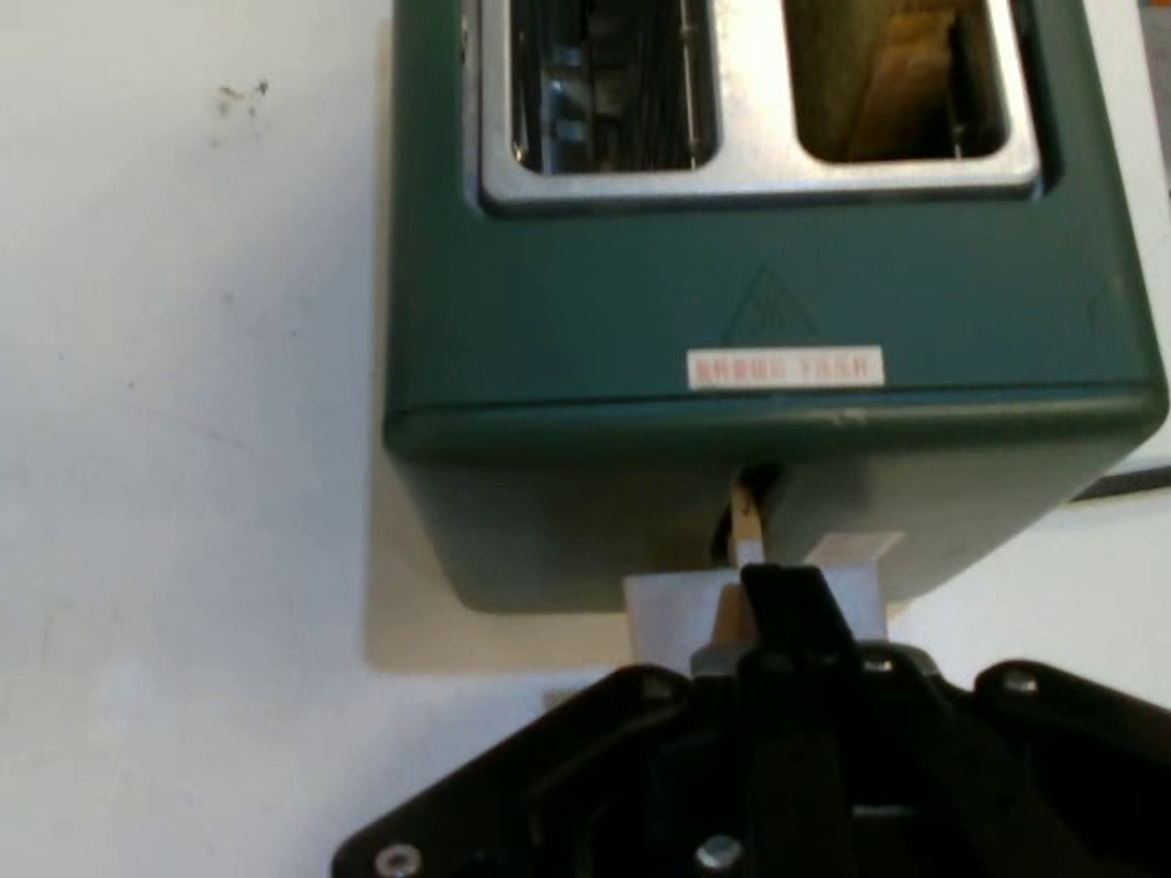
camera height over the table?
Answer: 31.9 centimetres
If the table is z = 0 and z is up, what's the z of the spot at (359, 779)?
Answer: 0.0 centimetres
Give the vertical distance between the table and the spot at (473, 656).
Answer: 0.0 centimetres
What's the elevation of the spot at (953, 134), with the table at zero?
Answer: 14.1 centimetres
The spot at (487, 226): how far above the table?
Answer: 15.8 centimetres
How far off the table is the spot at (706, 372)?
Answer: 15.9 centimetres
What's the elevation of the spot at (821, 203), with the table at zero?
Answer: 15.9 centimetres
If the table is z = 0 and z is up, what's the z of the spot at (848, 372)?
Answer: 15.9 centimetres
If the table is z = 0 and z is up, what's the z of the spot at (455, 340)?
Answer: 15.8 centimetres
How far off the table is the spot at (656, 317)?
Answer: 15.9 centimetres
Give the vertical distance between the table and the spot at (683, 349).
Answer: 15.9 centimetres
